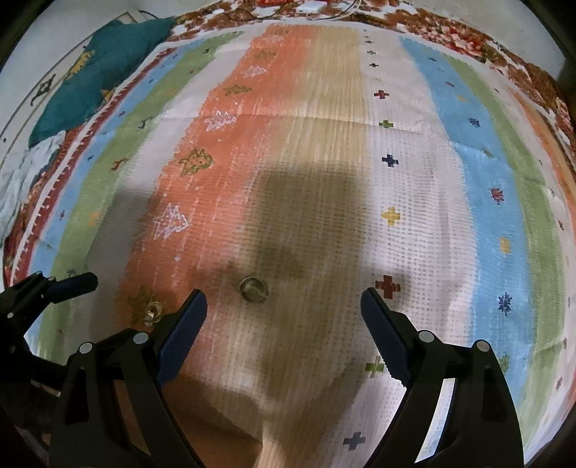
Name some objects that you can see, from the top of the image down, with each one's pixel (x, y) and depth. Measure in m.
- metal ring: [254, 290]; 0.156 m
- metal ring: [153, 310]; 0.156 m

